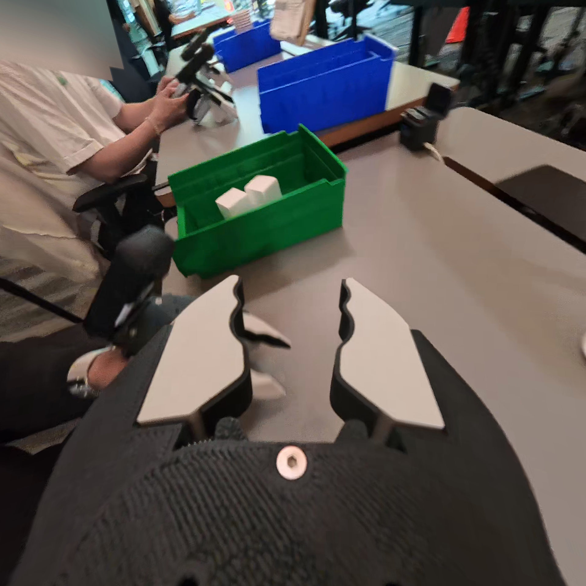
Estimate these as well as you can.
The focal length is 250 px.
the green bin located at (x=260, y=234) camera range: 39 cm
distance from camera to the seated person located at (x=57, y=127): 65 cm
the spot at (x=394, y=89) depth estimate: 62 cm
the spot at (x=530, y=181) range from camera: 40 cm
